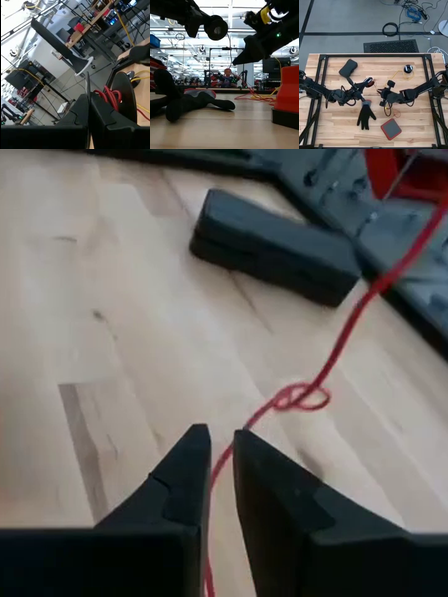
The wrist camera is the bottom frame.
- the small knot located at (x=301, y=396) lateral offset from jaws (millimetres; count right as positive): 72
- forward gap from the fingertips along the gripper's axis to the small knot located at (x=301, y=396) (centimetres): 16.8
